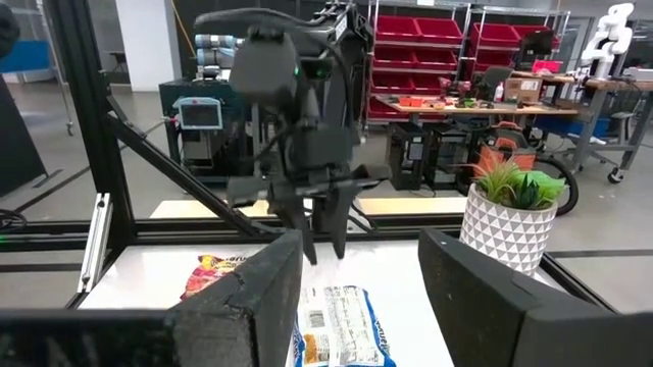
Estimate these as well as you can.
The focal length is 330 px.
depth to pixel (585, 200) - 2.85 m.
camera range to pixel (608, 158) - 3.55 m.
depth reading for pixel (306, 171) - 0.33 m.
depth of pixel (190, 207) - 0.71 m.
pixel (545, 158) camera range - 2.99 m.
